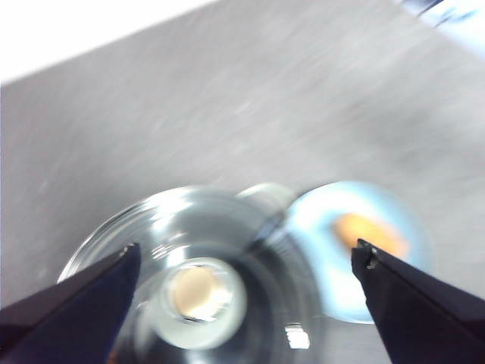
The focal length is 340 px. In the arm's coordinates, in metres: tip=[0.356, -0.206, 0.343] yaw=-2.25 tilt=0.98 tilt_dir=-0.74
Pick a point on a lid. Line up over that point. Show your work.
Lid: pixel (190, 236)
Where the gripper would land: below the image
Gap right in the image ≈ -0.046 m
Gap up in the image ≈ 0.119 m
Image right, in the arm's axes = (cos(yaw), sin(yaw)) = (cos(-2.25), sin(-2.25)) = (-0.628, -0.778)
Image up, in the arm's axes = (-sin(yaw), cos(yaw)) = (0.778, -0.628)
Move = gap right · image right + gap up · image up = -0.046 · (-0.628, -0.778) + 0.119 · (0.778, -0.628) = (0.121, -0.039) m
New position = tip + move = (0.356, -0.206) + (0.121, -0.039) = (0.477, -0.245) m
Length of the move = √(0.121² + (-0.039)²) = 0.127 m
Lined up before the move (within 0.02 m)? 0.127 ≥ 0.02, so no
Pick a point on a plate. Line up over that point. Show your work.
Plate: pixel (318, 228)
Where the gripper would land: below the image
Gap right in the image ≈ 0.133 m
Gap up in the image ≈ 0.188 m
Image right, in the arm's axes = (cos(yaw), sin(yaw)) = (cos(-2.25), sin(-2.25)) = (-0.628, -0.778)
Image up, in the arm's axes = (-sin(yaw), cos(yaw)) = (0.778, -0.628)
Move = gap right · image right + gap up · image up = 0.133 · (-0.628, -0.778) + 0.188 · (0.778, -0.628) = (0.063, -0.222) m
New position = tip + move = (0.356, -0.206) + (0.063, -0.222) = (0.419, -0.428) m
Length of the move = √(0.063² + (-0.222)²) = 0.231 m
Lined up before the move (within 0.02 m)? 0.231 ≥ 0.02, so no
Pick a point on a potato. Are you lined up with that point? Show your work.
Potato: pixel (369, 231)
Where the gripper would land: below the image
Gap right in the image ≈ 0.189 m
Gap up in the image ≈ 0.161 m
Image right, in the arm's axes = (cos(yaw), sin(yaw)) = (cos(-2.25), sin(-2.25)) = (-0.628, -0.778)
Image up, in the arm's axes = (-sin(yaw), cos(yaw)) = (0.778, -0.628)
Move = gap right · image right + gap up · image up = 0.189 · (-0.628, -0.778) + 0.161 · (0.778, -0.628) = (0.007, -0.248) m
New position = tip + move = (0.356, -0.206) + (0.007, -0.248) = (0.363, -0.454) m
Length of the move = √(0.007² + (-0.248)²) = 0.248 m
Lined up (within 0.02 m)? 0.248 ≥ 0.02, so no
